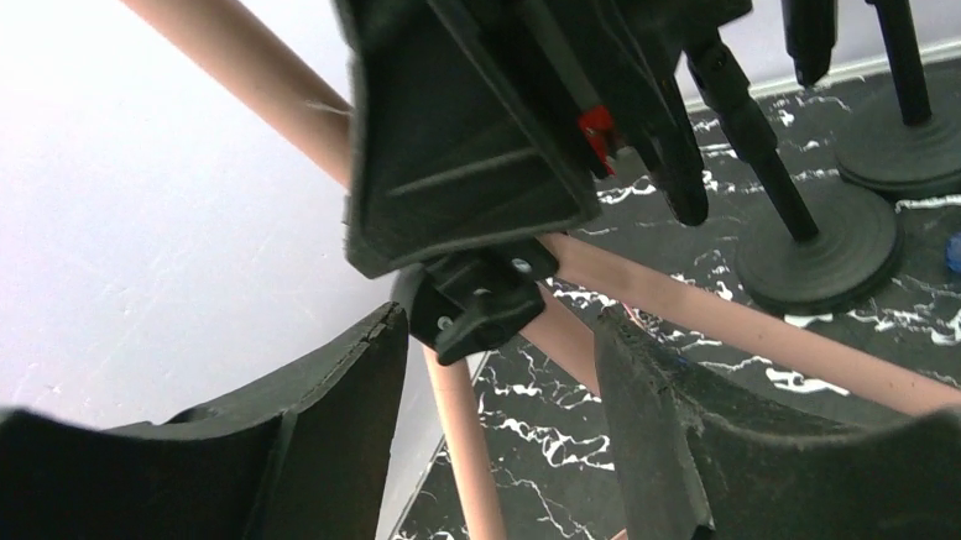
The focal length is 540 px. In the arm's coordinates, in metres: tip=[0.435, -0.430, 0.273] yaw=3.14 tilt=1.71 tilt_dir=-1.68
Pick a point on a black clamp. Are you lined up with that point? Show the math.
Black clamp: pixel (469, 295)
Going straight down, the gripper lands at: (507, 319)
Offset right in the picture ~ -0.009 m
Offset up in the picture ~ 0.010 m
Picture right, in the arm's axes = (cos(yaw), sin(yaw)) = (cos(3.14), sin(3.14)) = (-1.000, 0.002)
Picture up, in the arm's axes = (-sin(yaw), cos(yaw)) = (-0.002, -1.000)
Move = offset right * picture right + offset up * picture up = -0.009 * (-1.000, 0.002) + 0.010 * (-0.002, -1.000) = (0.009, -0.010) m
New position = tip + move = (0.435, -0.430) + (0.009, -0.010) = (0.444, -0.440) m
Distance to move = sqrt(0.009**2 + (-0.010)**2) = 0.013 m
Lined up (within 0.02 m)? 0.013 < 0.02, so yes
